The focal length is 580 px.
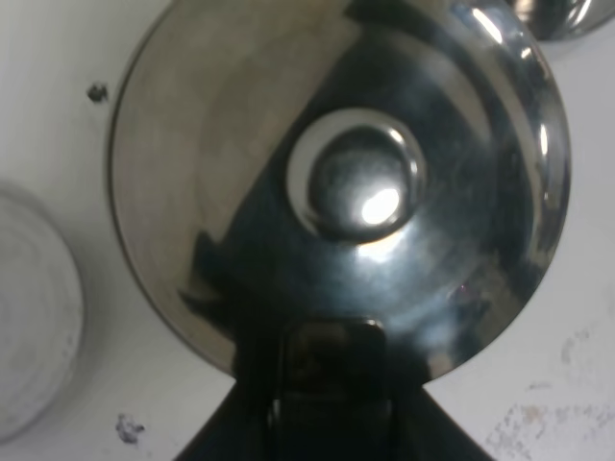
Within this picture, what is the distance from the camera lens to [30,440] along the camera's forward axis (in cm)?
20.6

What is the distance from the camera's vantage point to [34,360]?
8.09 inches

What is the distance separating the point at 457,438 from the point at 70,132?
0.631 ft

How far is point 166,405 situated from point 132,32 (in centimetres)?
14.2

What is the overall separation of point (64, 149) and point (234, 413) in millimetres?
167

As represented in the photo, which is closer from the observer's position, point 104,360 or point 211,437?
point 211,437

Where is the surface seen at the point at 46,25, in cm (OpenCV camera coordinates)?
(-10.5, -8.2, 23.1)

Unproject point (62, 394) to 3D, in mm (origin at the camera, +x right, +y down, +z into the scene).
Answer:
(-87, 56, 204)

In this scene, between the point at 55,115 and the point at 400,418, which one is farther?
the point at 55,115

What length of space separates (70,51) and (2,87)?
1.19 inches

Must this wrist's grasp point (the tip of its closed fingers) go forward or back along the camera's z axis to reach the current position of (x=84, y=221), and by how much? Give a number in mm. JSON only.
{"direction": "forward", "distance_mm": 97}

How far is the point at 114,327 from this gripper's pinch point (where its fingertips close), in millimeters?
118

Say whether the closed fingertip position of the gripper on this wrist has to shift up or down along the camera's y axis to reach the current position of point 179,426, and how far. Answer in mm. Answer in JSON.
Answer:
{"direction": "down", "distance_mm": 37}

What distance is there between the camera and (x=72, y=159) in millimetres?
225

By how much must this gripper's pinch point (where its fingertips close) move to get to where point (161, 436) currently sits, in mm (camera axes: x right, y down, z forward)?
(-56, 40, 80)

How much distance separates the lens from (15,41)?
0.759 ft

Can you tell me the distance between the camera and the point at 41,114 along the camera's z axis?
22.7cm

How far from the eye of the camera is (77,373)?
209 millimetres

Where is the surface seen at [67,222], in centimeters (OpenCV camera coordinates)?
(-9.2, -0.4, 22.1)

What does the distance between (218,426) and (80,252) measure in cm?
14.8

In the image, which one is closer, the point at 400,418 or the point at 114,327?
the point at 400,418

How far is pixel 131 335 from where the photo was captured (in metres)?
0.213

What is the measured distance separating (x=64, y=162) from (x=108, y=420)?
0.319ft

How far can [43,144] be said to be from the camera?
0.226 metres

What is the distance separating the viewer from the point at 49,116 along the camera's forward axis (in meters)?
0.227
